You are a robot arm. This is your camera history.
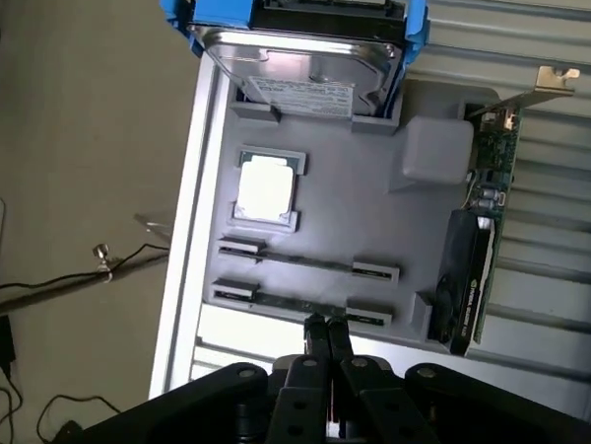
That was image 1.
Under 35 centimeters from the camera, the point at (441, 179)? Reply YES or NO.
YES

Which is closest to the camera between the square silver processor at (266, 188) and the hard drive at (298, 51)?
the hard drive

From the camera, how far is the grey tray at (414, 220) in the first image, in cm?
around 30.8 centimeters

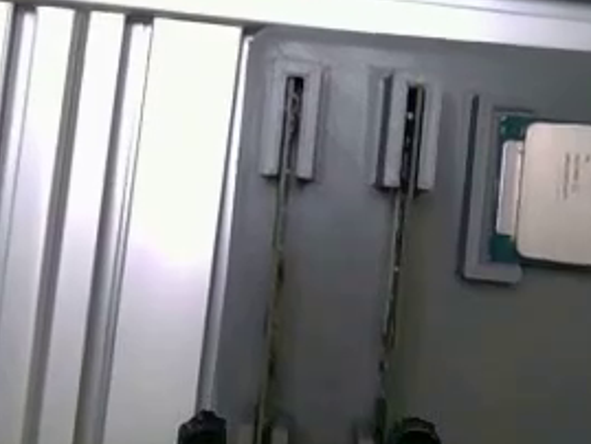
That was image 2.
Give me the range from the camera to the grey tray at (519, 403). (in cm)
around 28.0 centimeters

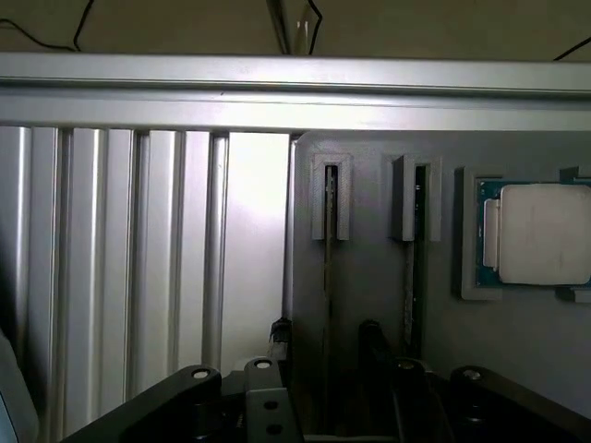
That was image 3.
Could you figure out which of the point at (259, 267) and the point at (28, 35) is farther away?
the point at (28, 35)

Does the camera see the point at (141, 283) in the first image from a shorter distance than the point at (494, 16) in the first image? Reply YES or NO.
NO

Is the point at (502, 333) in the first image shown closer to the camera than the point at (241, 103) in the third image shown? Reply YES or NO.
NO

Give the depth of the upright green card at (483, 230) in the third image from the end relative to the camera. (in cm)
around 23.5 centimeters

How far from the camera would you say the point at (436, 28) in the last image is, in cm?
around 101.4 centimeters

